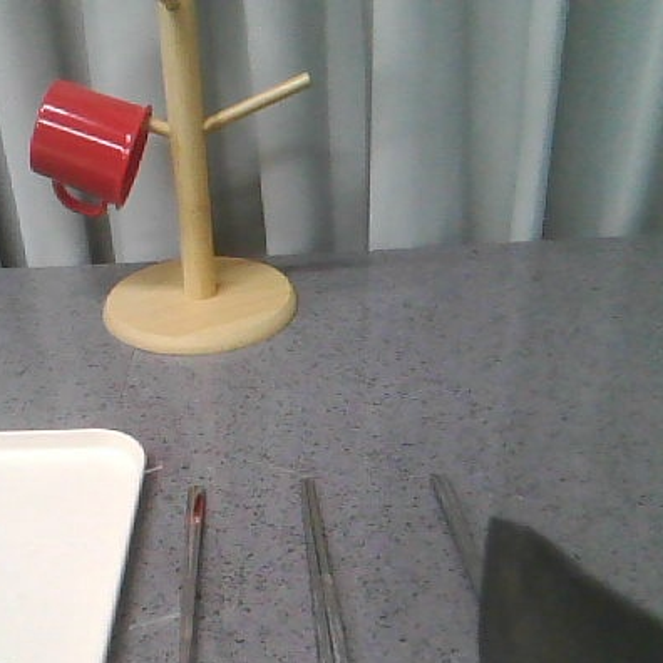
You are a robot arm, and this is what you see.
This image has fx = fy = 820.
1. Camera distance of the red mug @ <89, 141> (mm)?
About 552 millimeters.
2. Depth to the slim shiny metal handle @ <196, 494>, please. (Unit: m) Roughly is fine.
Depth: 0.45 meters.
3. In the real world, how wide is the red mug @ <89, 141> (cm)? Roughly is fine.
That'd be about 7 centimeters.
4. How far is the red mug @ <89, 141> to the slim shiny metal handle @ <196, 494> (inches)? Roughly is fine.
Roughly 10 inches in a straight line.
